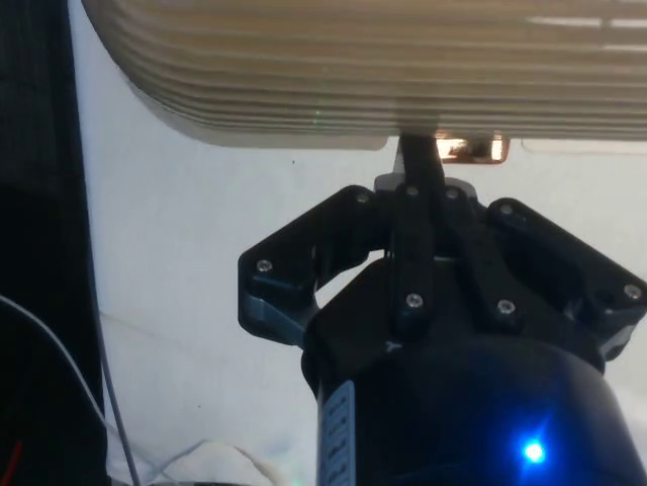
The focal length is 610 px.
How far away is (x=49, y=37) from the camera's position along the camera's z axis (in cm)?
125.1

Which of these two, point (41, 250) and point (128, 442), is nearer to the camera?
point (128, 442)

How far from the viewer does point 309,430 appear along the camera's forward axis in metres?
0.82

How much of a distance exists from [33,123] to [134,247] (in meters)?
0.94

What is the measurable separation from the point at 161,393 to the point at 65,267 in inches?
37.12

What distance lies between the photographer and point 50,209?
60.13 inches

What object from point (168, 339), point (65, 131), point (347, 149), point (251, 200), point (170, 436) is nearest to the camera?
point (347, 149)

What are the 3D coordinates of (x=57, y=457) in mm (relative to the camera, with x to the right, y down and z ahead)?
(-472, 357, 1091)

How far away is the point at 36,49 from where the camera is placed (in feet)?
4.16

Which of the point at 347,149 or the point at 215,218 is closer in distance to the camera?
the point at 347,149

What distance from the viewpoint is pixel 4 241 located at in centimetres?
155.6

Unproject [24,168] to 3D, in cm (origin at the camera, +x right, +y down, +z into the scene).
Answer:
(-70.3, -19.9, 145.1)

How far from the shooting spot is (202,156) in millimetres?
533

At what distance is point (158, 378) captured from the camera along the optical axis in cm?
75.3

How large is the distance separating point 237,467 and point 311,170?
1.694ft

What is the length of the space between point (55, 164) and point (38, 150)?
0.148 ft

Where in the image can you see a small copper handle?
(467,149)

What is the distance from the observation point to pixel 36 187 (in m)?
1.48
